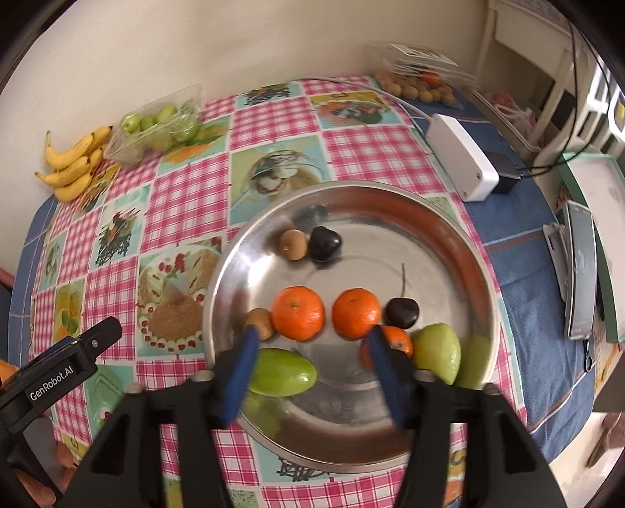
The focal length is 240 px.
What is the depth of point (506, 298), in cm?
18.2
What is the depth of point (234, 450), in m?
0.15
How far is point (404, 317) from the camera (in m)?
0.17
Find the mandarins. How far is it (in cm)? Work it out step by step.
Location: (299, 313)
Edges: (270, 313), (325, 313)
Apparent size = 325 − 270 = 55 px
True size ≈ 4.0 cm
Depth = focal length × true size ÷ apparent size = 240 × 4.0 ÷ 55 = 17.5 cm
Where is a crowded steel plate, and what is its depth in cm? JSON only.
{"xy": [461, 250], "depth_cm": 17.8}
